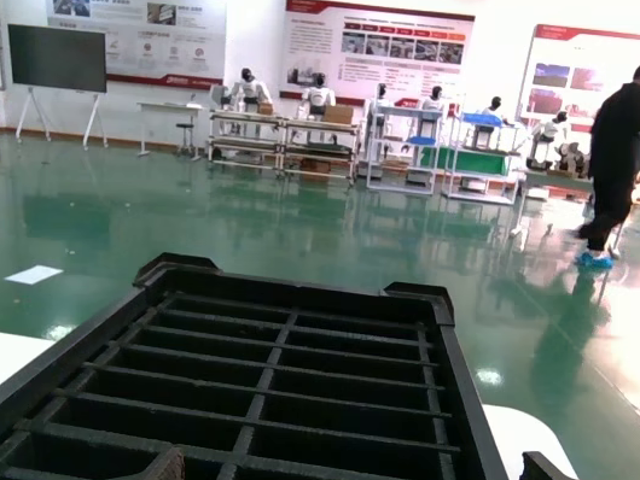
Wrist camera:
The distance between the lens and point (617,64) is 19.6 feet.
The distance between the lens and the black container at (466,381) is 1.2 feet.
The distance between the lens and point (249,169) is 21.5 feet.
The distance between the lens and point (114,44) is 21.2 feet.
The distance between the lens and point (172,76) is 21.5 feet.
